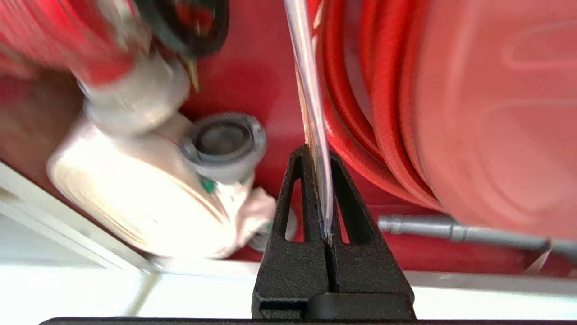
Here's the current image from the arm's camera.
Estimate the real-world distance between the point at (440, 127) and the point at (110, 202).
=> 0.421 metres
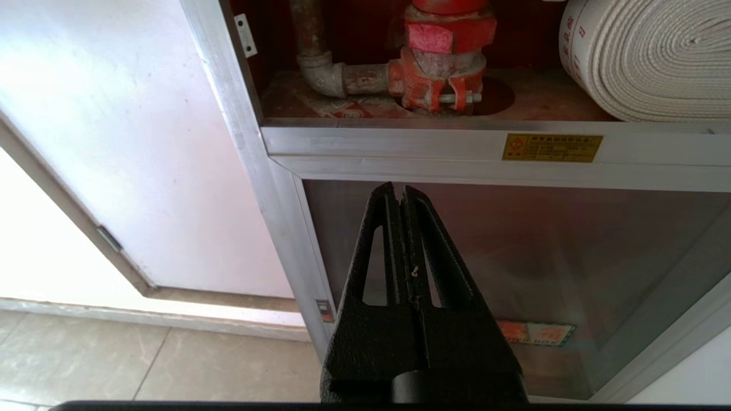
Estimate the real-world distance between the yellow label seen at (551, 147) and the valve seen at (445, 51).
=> 0.141 metres
